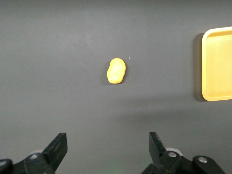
For the potato at (x=116, y=71), the width is 6.2 cm.
From one end to the other, the potato at (x=116, y=71) is roughly 9.3 cm.
